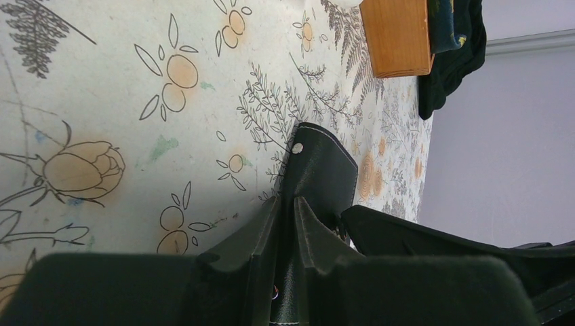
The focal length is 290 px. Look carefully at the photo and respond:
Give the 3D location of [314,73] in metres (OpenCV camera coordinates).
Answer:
(0.015, -0.057, 0.178)

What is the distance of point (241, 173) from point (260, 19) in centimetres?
7.0

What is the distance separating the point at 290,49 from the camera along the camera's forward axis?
15.4cm

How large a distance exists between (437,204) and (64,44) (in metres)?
0.661

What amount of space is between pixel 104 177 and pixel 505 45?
0.825 m

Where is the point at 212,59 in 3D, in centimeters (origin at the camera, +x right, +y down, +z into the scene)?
(-2.9, -4.0, 11.1)

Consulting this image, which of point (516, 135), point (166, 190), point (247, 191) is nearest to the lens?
point (166, 190)

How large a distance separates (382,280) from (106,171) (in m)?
0.080

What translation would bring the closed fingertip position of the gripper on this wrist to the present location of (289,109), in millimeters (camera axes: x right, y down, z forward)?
(2, -49, 8)

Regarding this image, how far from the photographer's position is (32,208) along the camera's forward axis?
0.068m

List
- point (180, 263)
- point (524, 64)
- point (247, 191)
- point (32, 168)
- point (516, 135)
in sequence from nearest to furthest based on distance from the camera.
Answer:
point (180, 263) < point (32, 168) < point (247, 191) < point (516, 135) < point (524, 64)

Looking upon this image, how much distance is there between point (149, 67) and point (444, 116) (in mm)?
717

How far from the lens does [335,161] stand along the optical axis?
0.177m

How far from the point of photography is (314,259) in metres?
0.073

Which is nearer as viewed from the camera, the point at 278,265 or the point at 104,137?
the point at 104,137

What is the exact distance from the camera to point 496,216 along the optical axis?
553mm

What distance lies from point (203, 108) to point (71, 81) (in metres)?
0.042

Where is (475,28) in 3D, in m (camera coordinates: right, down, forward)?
(0.311, -0.228, 0.480)

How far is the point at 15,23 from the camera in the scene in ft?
0.209

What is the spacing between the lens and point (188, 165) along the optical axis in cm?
10.5

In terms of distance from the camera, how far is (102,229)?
8.2cm

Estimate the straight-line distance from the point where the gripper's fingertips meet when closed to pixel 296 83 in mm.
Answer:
66

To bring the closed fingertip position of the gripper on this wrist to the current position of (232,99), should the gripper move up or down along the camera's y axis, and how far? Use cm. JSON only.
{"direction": "up", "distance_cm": 4.6}

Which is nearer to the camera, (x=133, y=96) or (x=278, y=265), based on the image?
(x=133, y=96)

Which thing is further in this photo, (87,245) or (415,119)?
(415,119)

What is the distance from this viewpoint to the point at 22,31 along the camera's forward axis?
0.065 metres

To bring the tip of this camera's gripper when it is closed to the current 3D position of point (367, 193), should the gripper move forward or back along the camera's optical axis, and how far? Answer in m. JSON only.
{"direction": "forward", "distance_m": 0.134}
